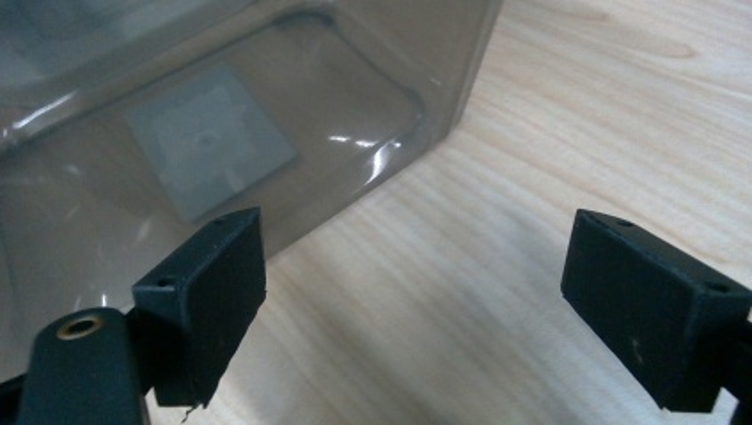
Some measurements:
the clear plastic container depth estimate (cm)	17.3
